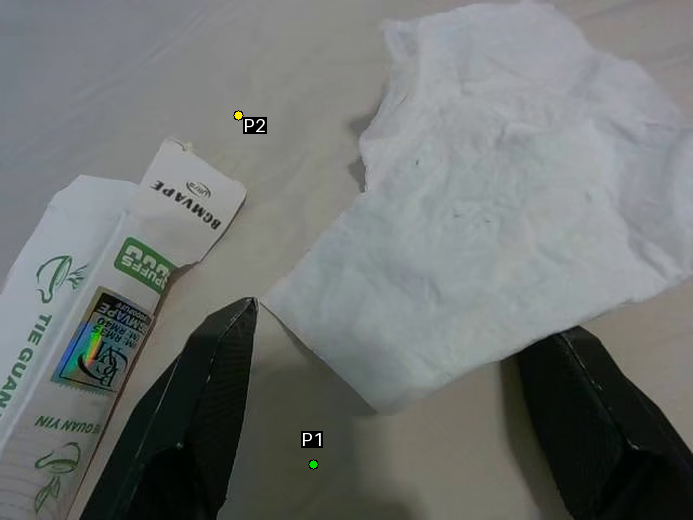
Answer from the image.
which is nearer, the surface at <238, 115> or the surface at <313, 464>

The surface at <313, 464>.

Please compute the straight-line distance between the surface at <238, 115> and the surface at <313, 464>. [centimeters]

13.2 centimetres.

